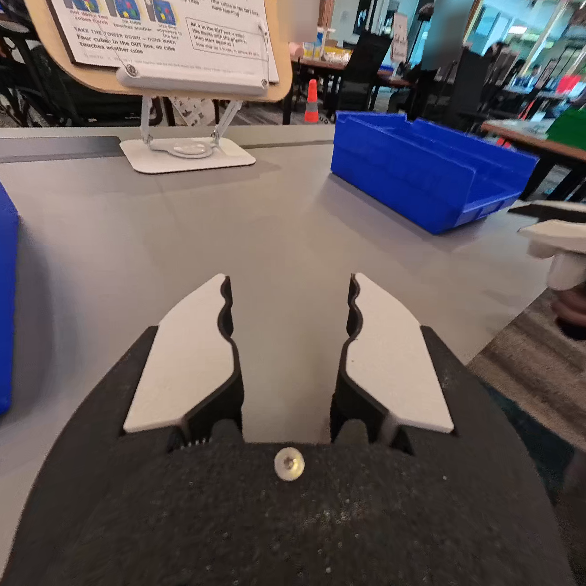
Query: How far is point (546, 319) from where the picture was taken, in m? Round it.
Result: Point (546, 319) sits about 1.35 m away.
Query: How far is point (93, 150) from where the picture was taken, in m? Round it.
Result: Point (93, 150) sits about 0.45 m away.
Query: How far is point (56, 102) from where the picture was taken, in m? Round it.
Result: Point (56, 102) sits about 1.29 m away.
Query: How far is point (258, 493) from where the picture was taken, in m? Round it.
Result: Point (258, 493) sits about 0.05 m away.
